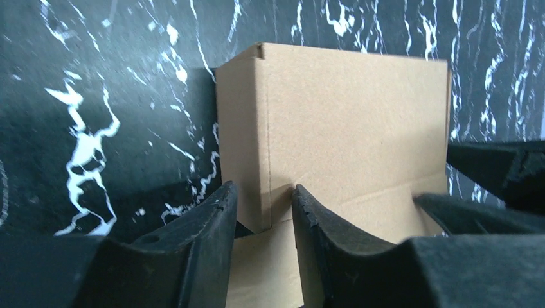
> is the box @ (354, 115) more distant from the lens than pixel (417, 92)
no
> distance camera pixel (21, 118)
4.9 inches
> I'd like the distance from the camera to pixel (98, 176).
5.7 inches
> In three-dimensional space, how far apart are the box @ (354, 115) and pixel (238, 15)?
3.7 inches
